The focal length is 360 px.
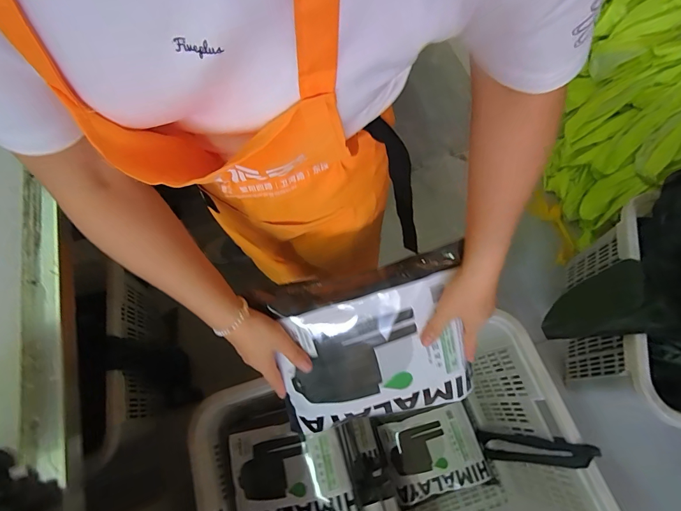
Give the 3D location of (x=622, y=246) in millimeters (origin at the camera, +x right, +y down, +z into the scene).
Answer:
(721, -25, 967)

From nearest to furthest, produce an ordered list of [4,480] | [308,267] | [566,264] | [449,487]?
[4,480] → [308,267] → [449,487] → [566,264]

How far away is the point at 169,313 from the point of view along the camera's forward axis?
1.255 m

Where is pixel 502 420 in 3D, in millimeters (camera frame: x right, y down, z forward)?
(451, 461, 1044)

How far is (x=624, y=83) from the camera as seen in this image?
121.5cm

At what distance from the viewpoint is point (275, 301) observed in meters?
0.454

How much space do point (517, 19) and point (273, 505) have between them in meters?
0.908

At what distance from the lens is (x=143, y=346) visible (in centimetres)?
111.3

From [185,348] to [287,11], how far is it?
4.172 ft

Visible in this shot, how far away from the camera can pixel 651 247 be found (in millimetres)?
915

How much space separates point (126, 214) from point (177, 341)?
1020 mm

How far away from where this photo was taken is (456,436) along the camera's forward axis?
106.5cm

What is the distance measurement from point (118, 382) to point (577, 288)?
1.223 metres

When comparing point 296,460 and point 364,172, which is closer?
point 364,172

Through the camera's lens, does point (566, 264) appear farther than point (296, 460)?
Yes

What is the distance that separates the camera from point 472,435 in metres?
1.074

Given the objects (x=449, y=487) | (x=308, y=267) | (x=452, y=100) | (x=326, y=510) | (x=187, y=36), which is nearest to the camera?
(x=187, y=36)

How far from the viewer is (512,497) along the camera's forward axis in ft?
3.488

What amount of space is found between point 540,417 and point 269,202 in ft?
2.736

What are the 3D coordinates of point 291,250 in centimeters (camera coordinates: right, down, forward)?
(-8.2, -0.9, 58.4)

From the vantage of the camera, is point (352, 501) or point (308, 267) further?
point (352, 501)

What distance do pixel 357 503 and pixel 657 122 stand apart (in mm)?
1369

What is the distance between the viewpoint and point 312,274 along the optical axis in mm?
613
